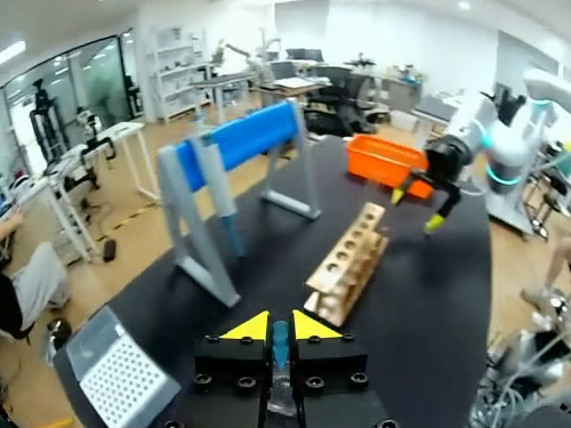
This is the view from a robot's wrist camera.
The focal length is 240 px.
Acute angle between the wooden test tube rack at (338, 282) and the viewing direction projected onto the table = 37°
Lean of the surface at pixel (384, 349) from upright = 90°
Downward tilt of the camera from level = 40°
